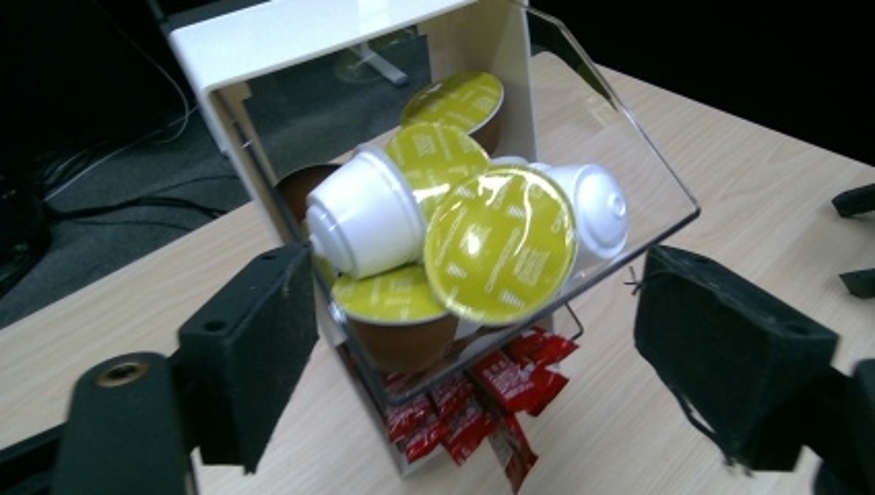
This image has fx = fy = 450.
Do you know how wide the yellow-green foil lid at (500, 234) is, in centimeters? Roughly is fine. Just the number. 5
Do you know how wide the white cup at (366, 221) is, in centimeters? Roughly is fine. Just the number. 4
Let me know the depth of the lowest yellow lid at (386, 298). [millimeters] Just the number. 154
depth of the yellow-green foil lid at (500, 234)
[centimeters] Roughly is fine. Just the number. 14
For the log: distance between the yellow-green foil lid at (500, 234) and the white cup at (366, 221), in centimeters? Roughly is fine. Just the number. 4
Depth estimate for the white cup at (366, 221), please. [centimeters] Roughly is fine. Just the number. 15
